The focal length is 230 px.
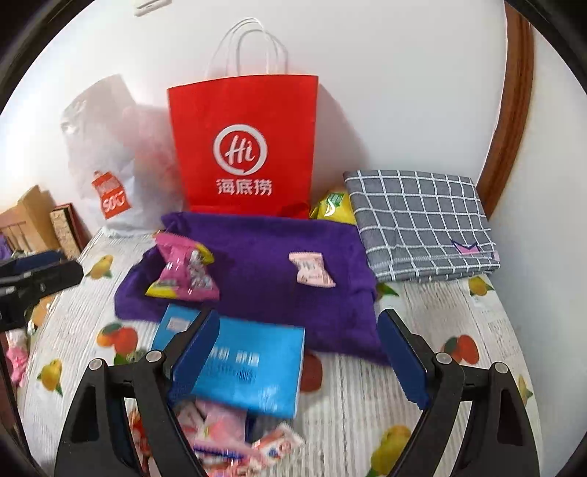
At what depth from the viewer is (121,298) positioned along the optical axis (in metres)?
0.242

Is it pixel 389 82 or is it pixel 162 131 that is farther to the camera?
pixel 162 131

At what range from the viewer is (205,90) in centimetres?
24.6

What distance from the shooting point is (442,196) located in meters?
0.407

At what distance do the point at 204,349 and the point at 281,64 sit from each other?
1.417ft

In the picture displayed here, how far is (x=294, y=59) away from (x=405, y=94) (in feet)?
0.727

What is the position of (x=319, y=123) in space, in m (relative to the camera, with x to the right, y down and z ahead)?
(0.042, -0.241, 0.386)

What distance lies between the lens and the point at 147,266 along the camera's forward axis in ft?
0.937

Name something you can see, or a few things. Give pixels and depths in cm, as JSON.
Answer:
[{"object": "blue box", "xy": [253, 371], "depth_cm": 17.7}]

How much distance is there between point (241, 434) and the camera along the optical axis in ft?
0.480

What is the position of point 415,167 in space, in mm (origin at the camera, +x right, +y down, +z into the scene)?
(264, -184, 437)

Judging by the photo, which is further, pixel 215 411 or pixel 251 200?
pixel 251 200

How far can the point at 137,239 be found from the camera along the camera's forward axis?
1.255 ft

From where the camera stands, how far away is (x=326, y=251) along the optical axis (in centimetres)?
36.8

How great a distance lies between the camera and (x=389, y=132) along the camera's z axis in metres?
0.391

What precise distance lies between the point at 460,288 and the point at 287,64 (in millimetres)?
509

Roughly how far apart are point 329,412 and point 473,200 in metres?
0.524
